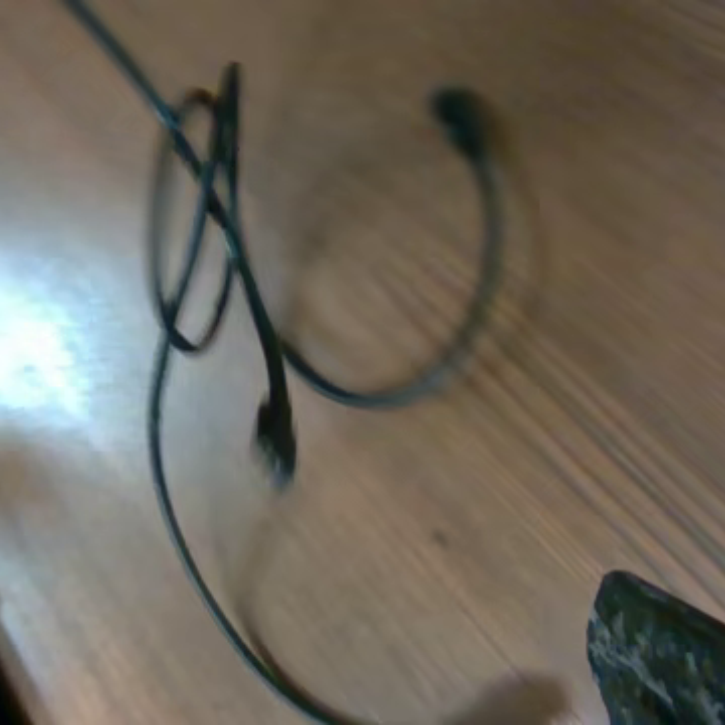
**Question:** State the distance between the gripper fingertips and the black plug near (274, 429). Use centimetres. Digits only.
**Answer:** 23.7

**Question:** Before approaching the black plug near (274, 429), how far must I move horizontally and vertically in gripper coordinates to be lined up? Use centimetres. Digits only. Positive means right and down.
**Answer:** (-0.2, 9.8)

